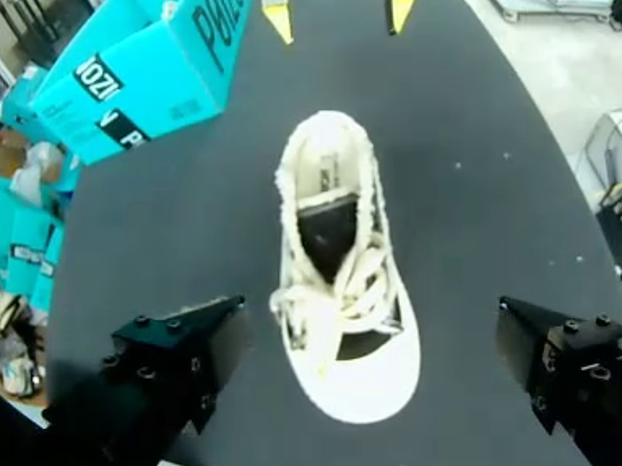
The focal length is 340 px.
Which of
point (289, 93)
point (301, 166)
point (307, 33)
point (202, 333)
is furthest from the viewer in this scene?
point (307, 33)

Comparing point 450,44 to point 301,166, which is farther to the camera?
point 450,44

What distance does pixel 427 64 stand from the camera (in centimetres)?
36.9

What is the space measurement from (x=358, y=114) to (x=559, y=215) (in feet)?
0.78

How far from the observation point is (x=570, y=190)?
0.839 ft

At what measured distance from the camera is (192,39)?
0.35 metres

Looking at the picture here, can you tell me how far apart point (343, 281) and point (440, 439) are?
153 millimetres

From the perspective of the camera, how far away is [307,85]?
40.7cm

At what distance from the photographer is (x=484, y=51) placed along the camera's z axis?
356 mm

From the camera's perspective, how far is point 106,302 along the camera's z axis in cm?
36.1

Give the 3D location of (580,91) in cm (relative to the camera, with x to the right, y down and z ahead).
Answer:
(115.5, -58.7, 105.4)

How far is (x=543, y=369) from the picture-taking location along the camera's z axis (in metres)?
0.07

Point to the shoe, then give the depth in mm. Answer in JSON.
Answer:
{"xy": [336, 257], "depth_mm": 218}

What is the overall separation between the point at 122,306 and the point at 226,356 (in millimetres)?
330

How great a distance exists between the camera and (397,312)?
219 mm

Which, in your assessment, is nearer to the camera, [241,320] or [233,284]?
[241,320]

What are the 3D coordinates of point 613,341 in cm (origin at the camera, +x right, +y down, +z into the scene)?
(6.8, 3.0, 5.5)

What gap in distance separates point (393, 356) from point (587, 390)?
0.17 metres
